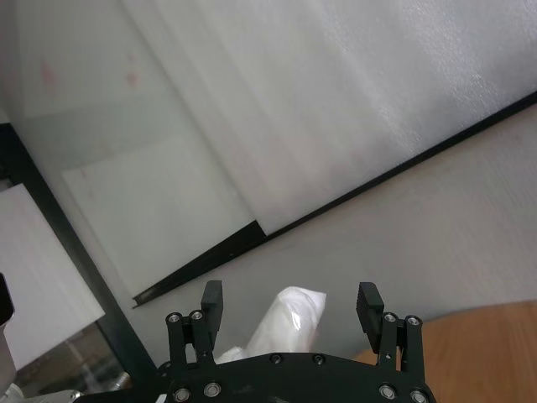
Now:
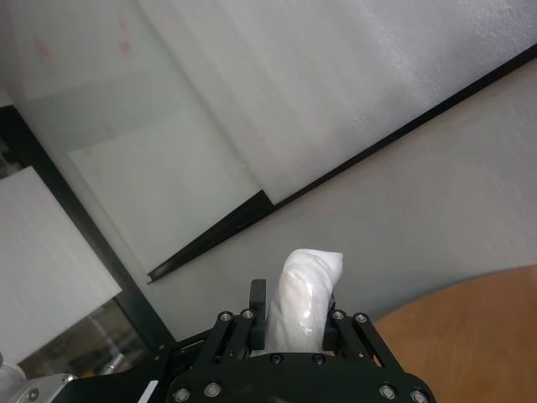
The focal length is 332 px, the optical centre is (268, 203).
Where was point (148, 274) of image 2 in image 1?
[134, 298]
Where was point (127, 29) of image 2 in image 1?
[135, 63]
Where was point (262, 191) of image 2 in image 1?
[255, 221]
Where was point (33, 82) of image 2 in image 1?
[35, 103]
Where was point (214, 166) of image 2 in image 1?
[210, 195]
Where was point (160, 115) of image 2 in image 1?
[160, 144]
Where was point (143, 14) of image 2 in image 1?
[151, 51]
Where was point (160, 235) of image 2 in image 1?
[150, 259]
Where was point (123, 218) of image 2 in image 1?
[113, 241]
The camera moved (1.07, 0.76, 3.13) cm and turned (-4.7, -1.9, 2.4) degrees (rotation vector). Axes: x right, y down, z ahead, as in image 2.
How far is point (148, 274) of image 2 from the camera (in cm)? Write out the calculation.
Same point in image 1: (134, 298)
Lens distortion: small
With the camera's turn undone = (134, 298) rotated by (4.7, 1.9, -2.4) degrees = (153, 273)
Shift in x = 153 − 148 = 5 px, too small to triangulate
Depth by eye ≈ 174.8 cm
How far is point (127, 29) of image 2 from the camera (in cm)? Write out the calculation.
Same point in image 1: (135, 63)
Lens distortion: small
With the camera's turn undone = (135, 63) rotated by (4.7, 1.9, -2.4) degrees = (136, 38)
Shift in x = 136 − 127 = 9 px, too small to triangulate
Depth by eye ≈ 79.9 cm
